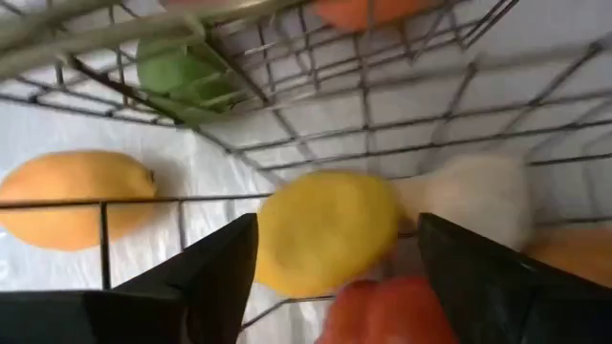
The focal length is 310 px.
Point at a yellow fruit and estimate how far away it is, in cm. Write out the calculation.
Position in the image: (328, 219)
Opposite edges: (325, 292), (331, 171)
Size in pixels = sqrt((331 - 325)**2 + (292 - 171)**2) = 121 px
True size ~ 5.3 cm
Depth = focal length * true size / size in pixels = 310 * 5.3 / 121 = 13.6 cm
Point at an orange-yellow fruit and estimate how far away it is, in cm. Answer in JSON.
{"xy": [351, 22], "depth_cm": 14.1}
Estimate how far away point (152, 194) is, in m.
0.168
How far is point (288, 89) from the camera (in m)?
0.178
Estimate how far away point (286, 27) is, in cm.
17.9
